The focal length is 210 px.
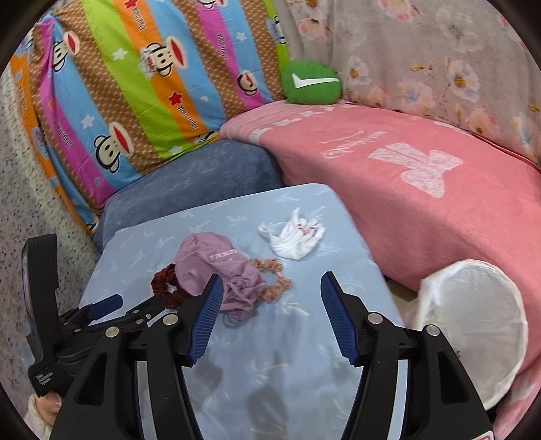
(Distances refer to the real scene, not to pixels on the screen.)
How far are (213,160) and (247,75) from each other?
54.4cm

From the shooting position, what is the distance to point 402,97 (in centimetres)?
71.7

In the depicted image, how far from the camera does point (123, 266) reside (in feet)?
1.35

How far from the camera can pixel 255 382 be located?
0.20 m

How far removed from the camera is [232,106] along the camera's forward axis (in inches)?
37.12

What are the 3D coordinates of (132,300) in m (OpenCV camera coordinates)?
(-0.275, 0.144, 0.328)

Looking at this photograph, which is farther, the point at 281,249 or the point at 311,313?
the point at 281,249

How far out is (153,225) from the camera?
0.51 metres

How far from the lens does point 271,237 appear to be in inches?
13.69

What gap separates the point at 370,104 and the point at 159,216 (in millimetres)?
1148

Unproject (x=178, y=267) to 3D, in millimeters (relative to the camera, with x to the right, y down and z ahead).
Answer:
(-132, 56, 272)

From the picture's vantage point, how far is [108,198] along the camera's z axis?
769 mm

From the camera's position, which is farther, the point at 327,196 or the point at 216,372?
the point at 327,196

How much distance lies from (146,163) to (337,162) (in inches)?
33.08

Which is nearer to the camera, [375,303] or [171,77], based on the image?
[375,303]

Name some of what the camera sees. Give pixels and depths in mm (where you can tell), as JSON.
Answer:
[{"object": "crumpled white tissue", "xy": [294, 237], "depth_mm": 355}, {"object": "tan scrunchie", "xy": [274, 281], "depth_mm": 315}, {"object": "striped cartoon-monkey pillow", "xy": [135, 101], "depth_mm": 623}, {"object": "floral grey cover", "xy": [422, 57]}, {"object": "pink blanket", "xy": [422, 189], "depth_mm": 339}, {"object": "purple drawstring pouch", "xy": [216, 267], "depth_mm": 271}]

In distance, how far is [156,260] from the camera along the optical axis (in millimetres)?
401

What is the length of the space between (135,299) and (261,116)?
36.86 inches
